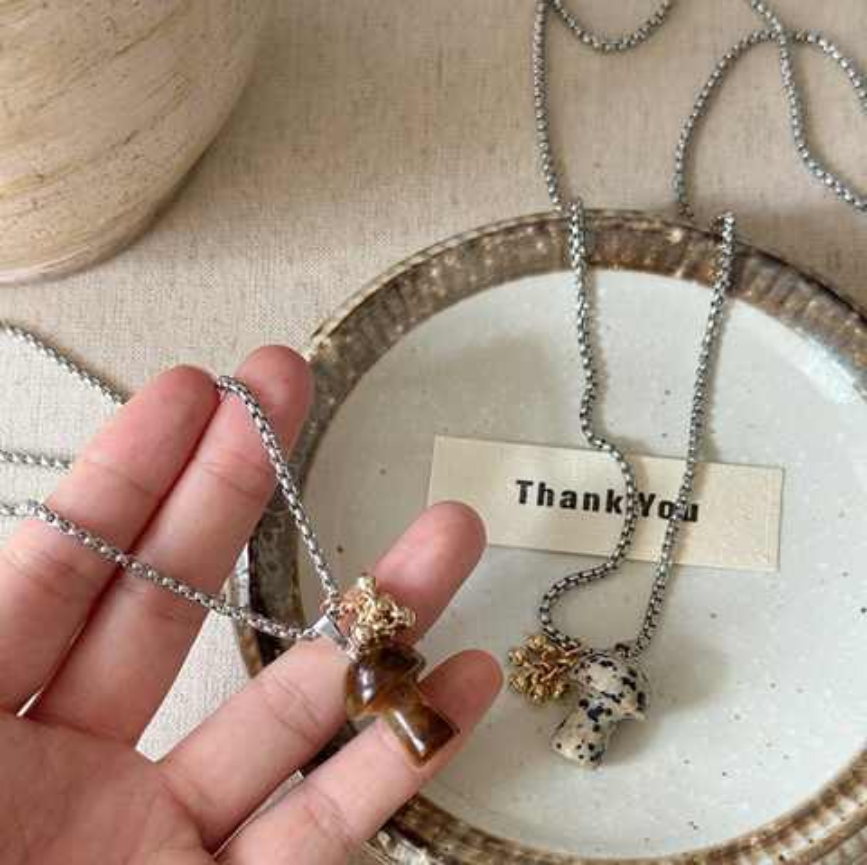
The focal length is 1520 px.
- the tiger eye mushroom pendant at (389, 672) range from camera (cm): 25.6
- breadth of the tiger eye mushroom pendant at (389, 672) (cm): 1.5
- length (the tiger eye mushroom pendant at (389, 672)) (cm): 3.3
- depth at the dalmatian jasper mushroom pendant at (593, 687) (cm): 28.2
